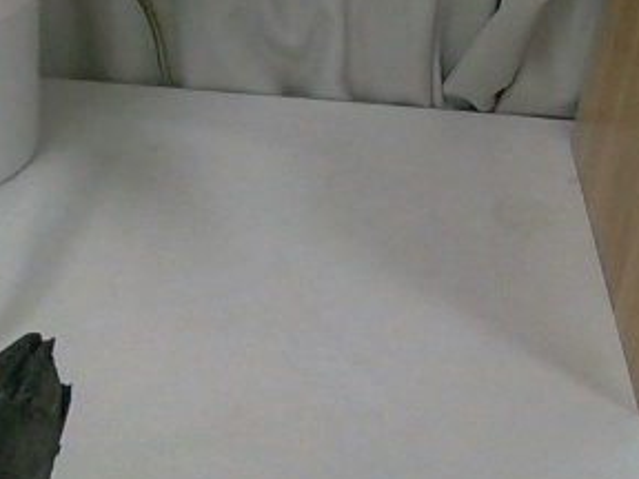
Q1. Tell me which of pixel (9, 98) and pixel (420, 32) is more distant from the lens. Answer in a sentence.
A1. Comparing how far pixel (9, 98) and pixel (420, 32) are from the camera, the farther is pixel (420, 32).

Q2. Nearer to camera: pixel (23, 409), or pixel (491, 207)? Answer in a sentence.
A2. Of pixel (23, 409) and pixel (491, 207), the one in front from the camera's view is pixel (23, 409).

Q3. At what distance from the camera does pixel (493, 7) appear? Answer in a sentence.
A3. In camera coordinates, pixel (493, 7) has a depth of 22.7in.

Q4. Checking: how far is pixel (238, 72) from my camera right now? Answer in a sentence.
A4. From the viewpoint of this photo, pixel (238, 72) is 25.7in away.

